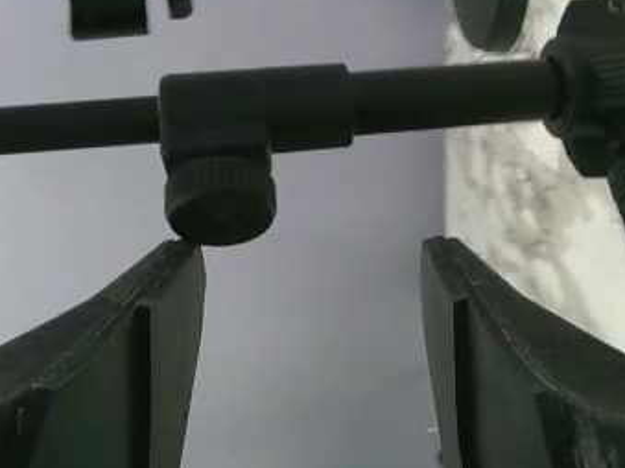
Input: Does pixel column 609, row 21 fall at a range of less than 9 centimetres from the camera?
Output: Nope.
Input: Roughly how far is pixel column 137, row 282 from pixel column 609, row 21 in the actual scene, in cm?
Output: 12.1 centimetres.
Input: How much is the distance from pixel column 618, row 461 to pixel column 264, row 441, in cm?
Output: 69.9 centimetres.
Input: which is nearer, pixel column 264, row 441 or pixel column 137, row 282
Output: Pixel column 137, row 282.
